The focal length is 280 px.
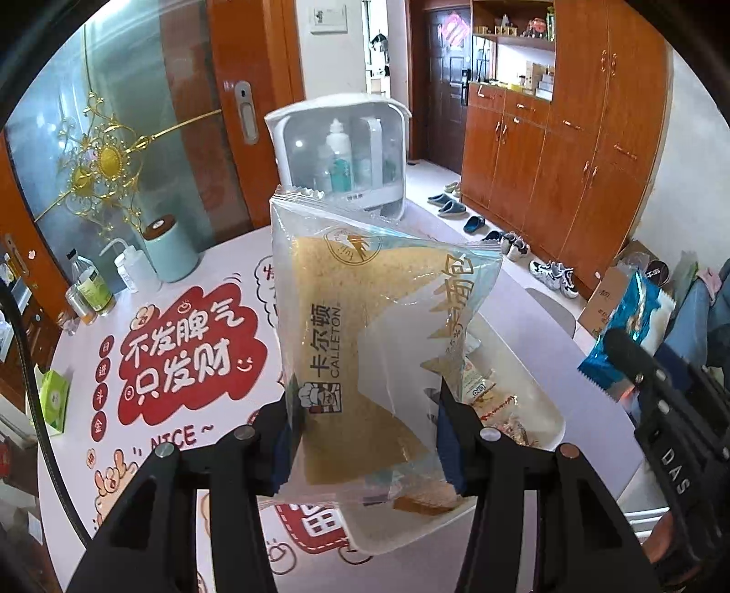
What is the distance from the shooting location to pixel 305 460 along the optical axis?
9.1cm

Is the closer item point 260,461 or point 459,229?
point 260,461

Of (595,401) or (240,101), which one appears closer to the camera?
(595,401)

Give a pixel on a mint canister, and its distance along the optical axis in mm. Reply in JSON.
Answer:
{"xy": [170, 251], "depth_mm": 485}

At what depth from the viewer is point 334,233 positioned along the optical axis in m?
0.108

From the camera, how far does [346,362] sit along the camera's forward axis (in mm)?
98

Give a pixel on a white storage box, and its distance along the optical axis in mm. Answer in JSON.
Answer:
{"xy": [342, 154], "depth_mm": 485}

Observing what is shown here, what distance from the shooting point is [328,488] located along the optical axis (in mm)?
93

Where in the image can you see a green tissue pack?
(52, 397)

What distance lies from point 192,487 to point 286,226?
10.1 centimetres

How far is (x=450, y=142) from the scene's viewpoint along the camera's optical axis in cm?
243.1

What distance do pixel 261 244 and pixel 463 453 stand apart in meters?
0.616

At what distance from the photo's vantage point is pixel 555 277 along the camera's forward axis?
1375 millimetres

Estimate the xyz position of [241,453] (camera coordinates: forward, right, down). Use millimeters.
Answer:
(67, -35, 41)

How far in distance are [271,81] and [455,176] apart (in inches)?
99.26

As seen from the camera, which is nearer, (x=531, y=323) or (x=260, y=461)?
(x=260, y=461)

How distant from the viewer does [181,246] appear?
50.6 cm

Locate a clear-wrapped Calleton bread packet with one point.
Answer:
[365, 329]

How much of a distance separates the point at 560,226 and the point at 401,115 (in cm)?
145.4

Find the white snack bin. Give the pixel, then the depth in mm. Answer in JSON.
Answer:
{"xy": [542, 402], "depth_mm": 243}

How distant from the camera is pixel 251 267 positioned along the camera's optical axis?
0.544 m

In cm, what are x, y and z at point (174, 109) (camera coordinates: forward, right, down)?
(38.3, -40.7, -43.0)
